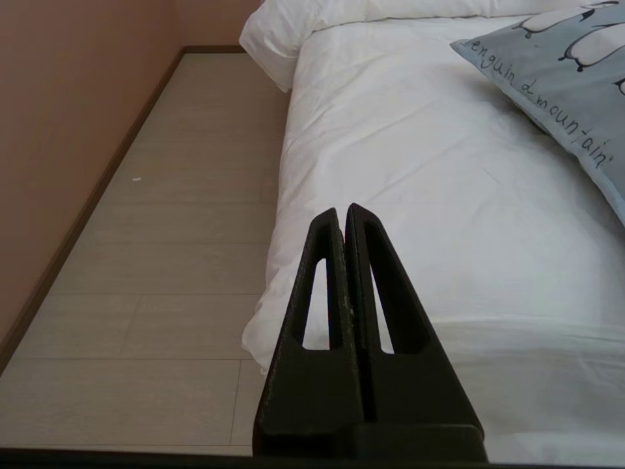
Guess how far the surface at (138, 154) is from the lens. Round it. Answer in a sentence.
Answer: From the look of it, the surface at (138, 154) is 166 cm from the camera.
Distance from camera to the surface at (450, 170): does it exceed 30 cm?
Answer: yes
Work out how far the surface at (525, 441) is from the surface at (101, 358). Round it. Answer in a sentence.
Answer: The vector from the surface at (525, 441) to the surface at (101, 358) has a length of 92 cm.
Which is closer to the camera if you compare the surface at (581, 174) and the surface at (35, 50)? Answer in a sentence.
Answer: In the depth comparison of the surface at (581, 174) and the surface at (35, 50), the closer one is the surface at (581, 174).
Work out whether the surface at (243, 372) or the surface at (525, 441) is the more distant one. Answer in a sentence.
Answer: Checking the surface at (243, 372) against the surface at (525, 441), the farther from the camera turns out to be the surface at (243, 372).
